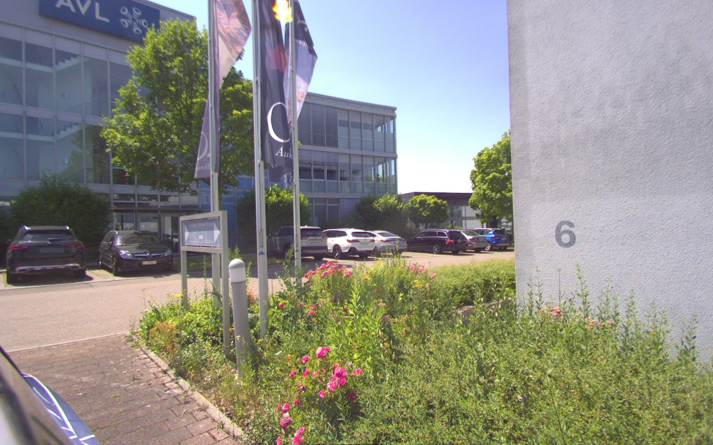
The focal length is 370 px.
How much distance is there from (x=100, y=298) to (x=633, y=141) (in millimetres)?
10583

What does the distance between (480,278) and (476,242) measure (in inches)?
588

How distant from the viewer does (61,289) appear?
32.3 ft

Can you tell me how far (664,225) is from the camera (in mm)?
4668

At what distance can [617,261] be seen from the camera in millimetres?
5077

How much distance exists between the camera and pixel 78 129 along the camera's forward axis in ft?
65.6

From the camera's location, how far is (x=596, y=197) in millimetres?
5253

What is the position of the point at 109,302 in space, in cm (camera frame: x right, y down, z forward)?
(-532, 174, 816)

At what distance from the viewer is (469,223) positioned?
206ft

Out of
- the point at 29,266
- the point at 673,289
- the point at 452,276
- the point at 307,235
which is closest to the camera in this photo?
the point at 673,289

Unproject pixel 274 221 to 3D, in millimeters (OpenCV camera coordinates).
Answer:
(-4602, -10, 22351)

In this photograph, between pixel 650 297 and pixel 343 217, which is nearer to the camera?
pixel 650 297

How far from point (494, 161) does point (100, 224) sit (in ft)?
84.5

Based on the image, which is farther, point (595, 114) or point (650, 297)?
point (595, 114)

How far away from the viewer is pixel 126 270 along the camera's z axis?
39.2 feet

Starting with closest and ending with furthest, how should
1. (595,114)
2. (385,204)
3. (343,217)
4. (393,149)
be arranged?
1. (595,114)
2. (385,204)
3. (343,217)
4. (393,149)

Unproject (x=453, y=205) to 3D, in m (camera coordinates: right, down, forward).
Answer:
(13.82, -2.08, 49.94)

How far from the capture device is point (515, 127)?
6194 millimetres

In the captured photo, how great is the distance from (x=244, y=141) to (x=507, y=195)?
815 inches

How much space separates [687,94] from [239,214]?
2179 centimetres

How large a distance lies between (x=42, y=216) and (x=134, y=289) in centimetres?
909

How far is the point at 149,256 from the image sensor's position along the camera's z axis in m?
12.3
